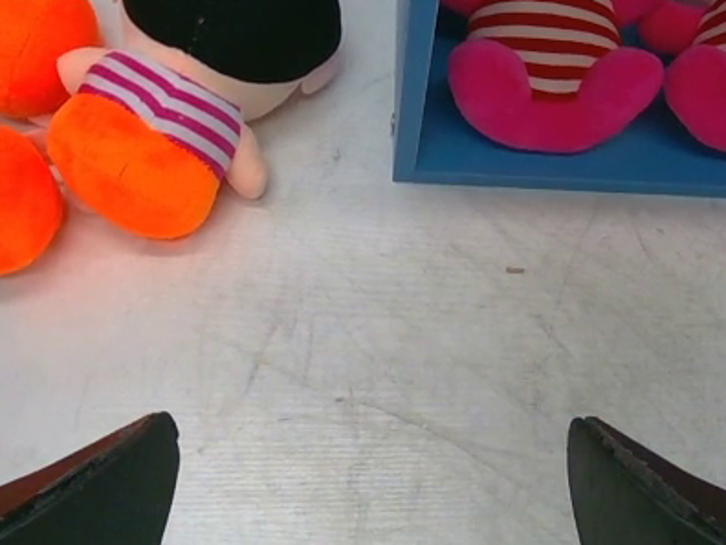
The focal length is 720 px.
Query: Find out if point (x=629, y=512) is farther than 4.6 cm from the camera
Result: Yes.
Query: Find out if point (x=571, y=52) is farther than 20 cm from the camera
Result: Yes.
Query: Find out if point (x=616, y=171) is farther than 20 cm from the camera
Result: Yes.
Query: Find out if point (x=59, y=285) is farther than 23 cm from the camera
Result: Yes.
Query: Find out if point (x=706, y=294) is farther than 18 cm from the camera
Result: Yes.
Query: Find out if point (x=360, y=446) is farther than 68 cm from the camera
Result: No.
